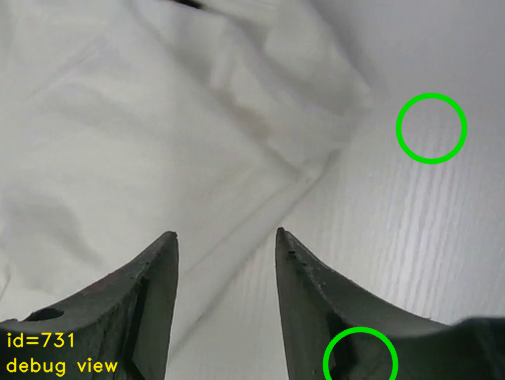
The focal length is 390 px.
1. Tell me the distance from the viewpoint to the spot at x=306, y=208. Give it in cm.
The spot at x=306, y=208 sits about 23.3 cm away.
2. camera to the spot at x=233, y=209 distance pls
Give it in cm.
It's about 24.3 cm away.
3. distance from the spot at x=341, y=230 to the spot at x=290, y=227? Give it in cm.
~2.9 cm
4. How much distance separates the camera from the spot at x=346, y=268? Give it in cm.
The depth is 23.6 cm.
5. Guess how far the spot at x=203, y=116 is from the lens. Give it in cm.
Approximately 23.6 cm.
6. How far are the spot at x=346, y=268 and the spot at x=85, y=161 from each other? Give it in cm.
approx 18.6 cm
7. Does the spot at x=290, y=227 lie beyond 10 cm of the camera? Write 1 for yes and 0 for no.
1
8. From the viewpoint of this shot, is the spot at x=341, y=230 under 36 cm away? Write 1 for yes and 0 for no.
1
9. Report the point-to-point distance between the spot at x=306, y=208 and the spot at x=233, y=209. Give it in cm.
They're about 4.5 cm apart.
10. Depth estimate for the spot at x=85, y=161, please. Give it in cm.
Roughly 26.3 cm.
